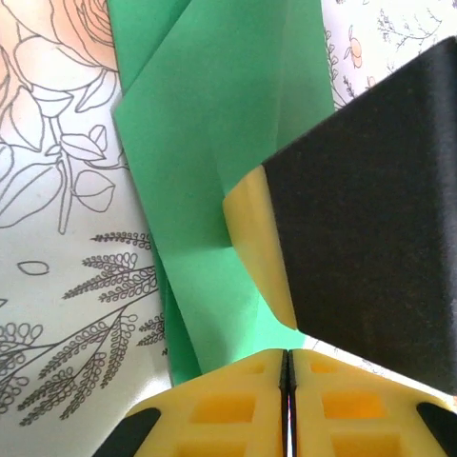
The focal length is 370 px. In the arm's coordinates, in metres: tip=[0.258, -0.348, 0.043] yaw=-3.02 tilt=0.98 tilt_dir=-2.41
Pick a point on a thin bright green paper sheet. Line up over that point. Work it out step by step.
Thin bright green paper sheet: at (232, 86)
Spot straight below the gripper: (223, 348)
Offset right in the picture ≈ 0.002 m
Offset up in the picture ≈ 0.079 m
Picture right, in the arm's axes = (cos(yaw), sin(yaw)) = (cos(-3.02), sin(-3.02)) = (-0.993, -0.121)
Picture up, in the arm's axes = (-sin(yaw), cos(yaw)) = (0.121, -0.993)
Move = offset right × picture right + offset up × picture up = 0.002 × (-0.993, -0.121) + 0.079 × (0.121, -0.993) = (0.008, -0.079) m
New position = tip + move = (0.258, -0.348) + (0.008, -0.079) = (0.266, -0.427) m
Distance to move = √(0.008² + (-0.079)²) = 0.079 m
Lined up to begin with (within 0.02 m)? 0.079 ≥ 0.02, so no
